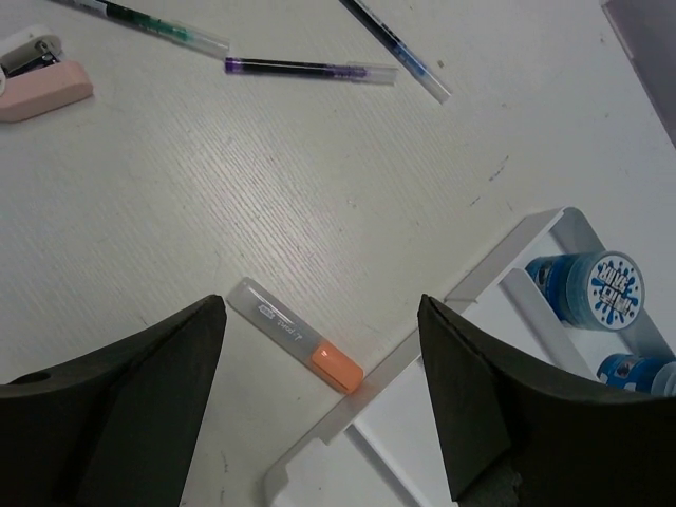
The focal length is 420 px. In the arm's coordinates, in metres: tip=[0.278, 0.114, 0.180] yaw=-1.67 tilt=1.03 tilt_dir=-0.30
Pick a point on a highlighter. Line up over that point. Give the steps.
Highlighter: pixel (249, 300)
Going straight down, the gripper lands at: (259, 305)
Error right in the image ≈ -0.006 m
Error up in the image ≈ 0.003 m
Image right, in the arm's axes = (cos(yaw), sin(yaw)) = (cos(-1.67), sin(-1.67)) = (-0.099, -0.995)
Image up, in the arm's axes = (-sin(yaw), cos(yaw)) = (0.995, -0.099)
Move = error right × image right + error up × image up = -0.006 × (-0.099, -0.995) + 0.003 × (0.995, -0.099) = (0.004, 0.006) m
New position = tip + move = (0.278, 0.114) + (0.004, 0.006) = (0.282, 0.120) m
Length of the move = √(0.004² + 0.006²) = 0.007 m
Lined up before moving (within 0.02 m)? 0.007 < 0.02, so yes
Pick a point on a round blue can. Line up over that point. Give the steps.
Round blue can: pixel (593, 290)
Going straight down, the gripper lands at: (259, 305)
Error right in the image ≈ 0.244 m
Error up in the image ≈ 0.013 m
Image right, in the arm's axes = (cos(yaw), sin(yaw)) = (cos(-1.67), sin(-1.67)) = (-0.099, -0.995)
Image up, in the arm's axes = (-sin(yaw), cos(yaw)) = (0.995, -0.099)
Move = error right × image right + error up × image up = 0.244 × (-0.099, -0.995) + 0.013 × (0.995, -0.099) = (-0.011, -0.244) m
New position = tip + move = (0.278, 0.114) + (-0.011, -0.244) = (0.267, -0.130) m
Length of the move = √((-0.011)² + (-0.244)²) = 0.244 m
Lined up before moving (within 0.02 m)? 0.244 ≥ 0.02, so no
